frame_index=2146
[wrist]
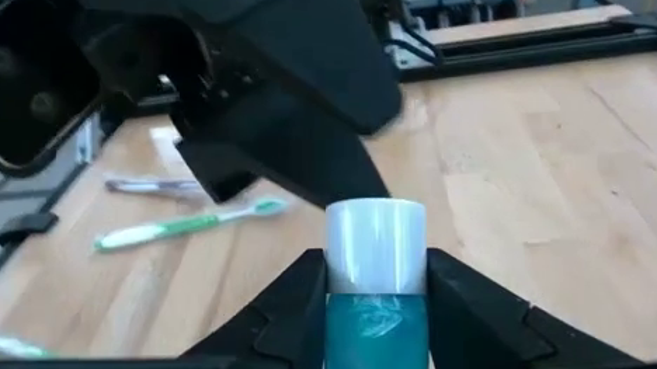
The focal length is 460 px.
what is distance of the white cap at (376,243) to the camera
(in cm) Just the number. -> 9.2
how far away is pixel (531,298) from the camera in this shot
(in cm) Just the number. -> 30.5
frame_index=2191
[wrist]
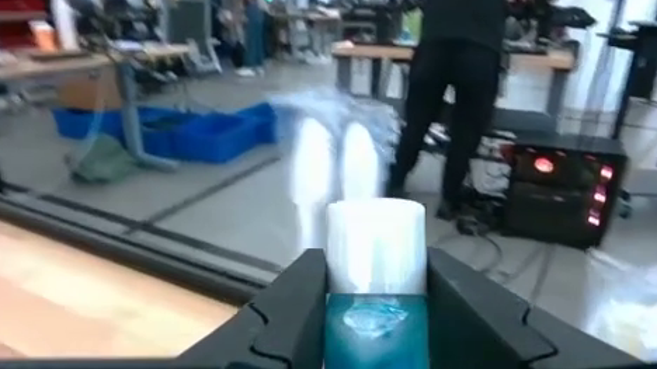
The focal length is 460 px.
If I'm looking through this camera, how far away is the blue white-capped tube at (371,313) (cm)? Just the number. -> 9.0
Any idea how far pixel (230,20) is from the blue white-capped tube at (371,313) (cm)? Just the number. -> 564.5
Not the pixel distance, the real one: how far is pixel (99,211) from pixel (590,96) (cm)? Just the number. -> 289.5
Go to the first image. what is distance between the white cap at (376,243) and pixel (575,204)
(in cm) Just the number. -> 33.8
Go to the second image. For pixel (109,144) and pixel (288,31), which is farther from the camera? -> pixel (288,31)
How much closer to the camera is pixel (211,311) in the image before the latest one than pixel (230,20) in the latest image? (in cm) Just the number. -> 492.9
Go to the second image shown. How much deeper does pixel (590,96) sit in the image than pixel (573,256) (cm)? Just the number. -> 63.9
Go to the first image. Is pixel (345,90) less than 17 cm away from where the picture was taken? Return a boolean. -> true
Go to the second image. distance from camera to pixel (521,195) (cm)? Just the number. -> 221.7
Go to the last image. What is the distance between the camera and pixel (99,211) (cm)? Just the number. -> 241.1
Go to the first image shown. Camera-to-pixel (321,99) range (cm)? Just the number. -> 9.0
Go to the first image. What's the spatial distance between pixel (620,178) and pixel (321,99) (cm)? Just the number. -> 38.8
